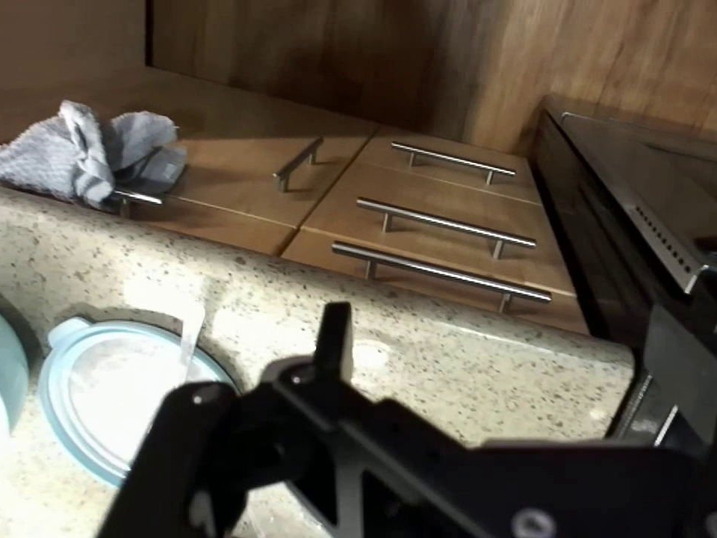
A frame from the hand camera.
Distance (the speckled stone counter located at column 458, row 373, point column 171, row 348): 236 millimetres
the speckled stone counter located at column 458, row 373 or point column 291, row 111 in front: the speckled stone counter located at column 458, row 373
camera range to point column 250, row 176: 689 millimetres
range to point column 451, row 167: 921 millimetres
which farther point column 593, row 453 or point column 62, row 514: point column 62, row 514
point column 414, row 225 depth (from camera): 648 millimetres
sensor-to-point column 171, row 348 distance: 464 millimetres
